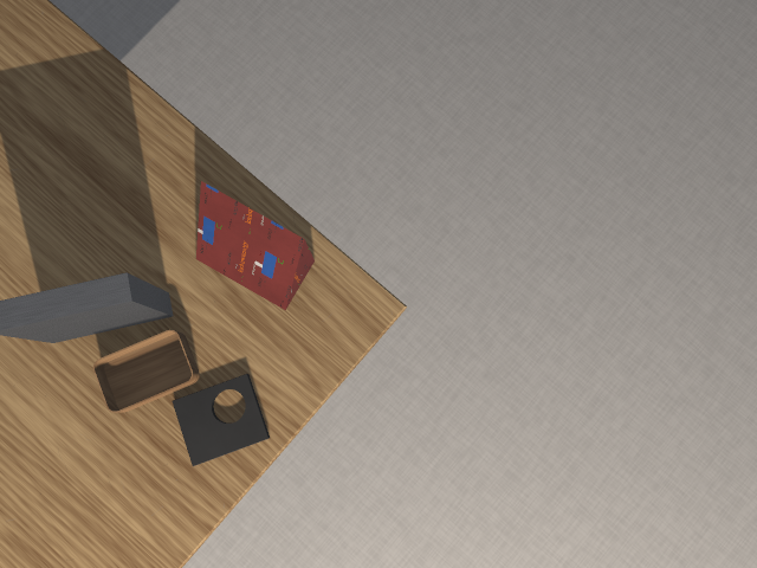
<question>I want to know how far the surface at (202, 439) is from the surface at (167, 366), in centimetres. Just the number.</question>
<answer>9.6</answer>
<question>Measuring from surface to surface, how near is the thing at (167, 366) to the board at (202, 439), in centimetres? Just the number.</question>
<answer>1.0</answer>
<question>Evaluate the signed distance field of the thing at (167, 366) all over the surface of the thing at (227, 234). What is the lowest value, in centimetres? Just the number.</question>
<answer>8.3</answer>
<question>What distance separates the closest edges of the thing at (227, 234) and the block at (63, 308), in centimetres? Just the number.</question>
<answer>5.1</answer>
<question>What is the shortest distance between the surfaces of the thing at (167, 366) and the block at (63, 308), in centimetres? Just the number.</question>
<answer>1.9</answer>
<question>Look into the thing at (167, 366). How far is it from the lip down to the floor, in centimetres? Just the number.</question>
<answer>2.9</answer>
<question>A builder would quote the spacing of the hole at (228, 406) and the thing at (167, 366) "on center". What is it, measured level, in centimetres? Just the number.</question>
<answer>10.1</answer>
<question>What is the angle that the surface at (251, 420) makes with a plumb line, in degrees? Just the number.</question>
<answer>90</answer>
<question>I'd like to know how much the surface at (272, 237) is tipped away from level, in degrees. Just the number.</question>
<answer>60</answer>
